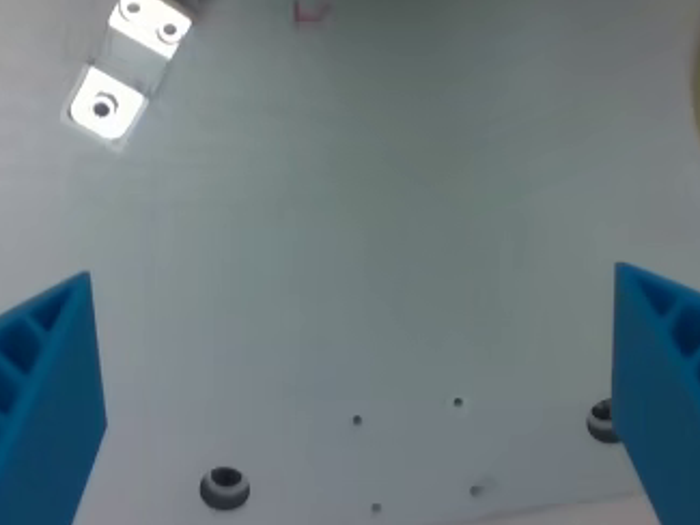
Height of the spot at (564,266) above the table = 0 millimetres
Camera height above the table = 402 millimetres
